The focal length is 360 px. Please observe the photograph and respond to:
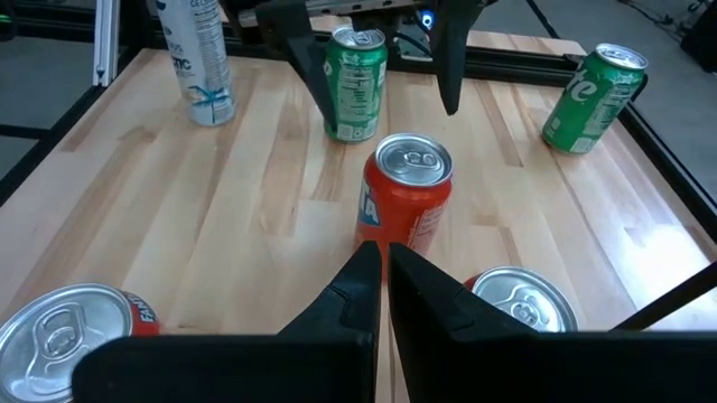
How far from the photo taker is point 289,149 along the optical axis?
0.431m

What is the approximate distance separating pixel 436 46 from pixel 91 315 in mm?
244

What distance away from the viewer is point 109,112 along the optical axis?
0.446 metres

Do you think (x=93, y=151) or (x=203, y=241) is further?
(x=93, y=151)

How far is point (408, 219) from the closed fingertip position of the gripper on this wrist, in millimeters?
146

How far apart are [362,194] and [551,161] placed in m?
0.311

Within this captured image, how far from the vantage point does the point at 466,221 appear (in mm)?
381

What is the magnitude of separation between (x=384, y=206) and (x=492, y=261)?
157 millimetres

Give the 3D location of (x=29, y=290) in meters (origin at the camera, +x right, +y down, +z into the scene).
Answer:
(-0.261, 0.073, 0.288)

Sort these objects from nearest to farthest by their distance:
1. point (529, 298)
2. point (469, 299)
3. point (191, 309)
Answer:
1. point (469, 299)
2. point (529, 298)
3. point (191, 309)

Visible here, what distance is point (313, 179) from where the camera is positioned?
0.401 metres

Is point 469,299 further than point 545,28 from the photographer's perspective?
No

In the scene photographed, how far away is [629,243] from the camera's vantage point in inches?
14.99

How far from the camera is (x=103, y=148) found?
0.405 meters

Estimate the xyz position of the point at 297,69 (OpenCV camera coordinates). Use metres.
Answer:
(-0.037, -0.081, 0.228)

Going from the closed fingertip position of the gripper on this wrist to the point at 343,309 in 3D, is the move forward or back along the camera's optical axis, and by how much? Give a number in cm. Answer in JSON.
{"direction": "back", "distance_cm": 4.3}

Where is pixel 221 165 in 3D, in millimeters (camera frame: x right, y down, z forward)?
(-149, -37, 403)

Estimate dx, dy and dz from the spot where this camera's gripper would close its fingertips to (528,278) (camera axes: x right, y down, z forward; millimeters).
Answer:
(82, 24, 87)

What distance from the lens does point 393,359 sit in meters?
0.279

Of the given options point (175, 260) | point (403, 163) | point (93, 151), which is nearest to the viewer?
point (403, 163)

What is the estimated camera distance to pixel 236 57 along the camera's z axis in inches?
22.25

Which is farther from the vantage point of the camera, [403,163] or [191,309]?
[191,309]

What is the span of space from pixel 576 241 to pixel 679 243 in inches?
4.66

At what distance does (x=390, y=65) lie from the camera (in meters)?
0.577

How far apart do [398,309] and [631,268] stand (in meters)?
0.378

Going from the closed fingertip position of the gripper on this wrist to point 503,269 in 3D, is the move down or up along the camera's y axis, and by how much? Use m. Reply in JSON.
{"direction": "down", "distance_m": 0.020}

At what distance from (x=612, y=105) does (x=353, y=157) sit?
0.300 m
